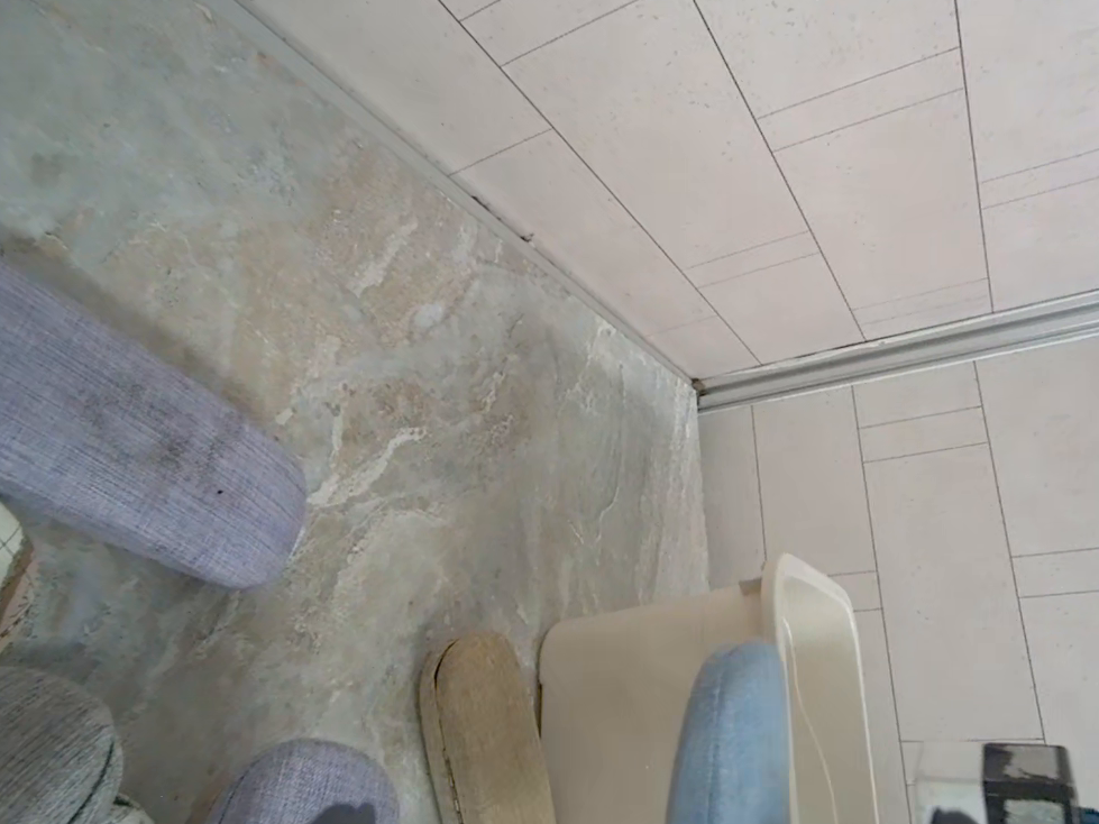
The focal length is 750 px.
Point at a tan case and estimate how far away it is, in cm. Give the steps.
Location: (487, 799)
Endpoints: (436, 802), (548, 778)
Apparent size = sqrt((548 - 436)^2 + (802 - 778)^2) = 115 px
Real size: about 6.2 cm
Distance from the camera = focal length * real size / apparent size = 750 * 6.2 / 115 = 40.4 cm
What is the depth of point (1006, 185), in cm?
58.9
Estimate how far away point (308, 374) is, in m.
0.366
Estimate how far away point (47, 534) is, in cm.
25.6
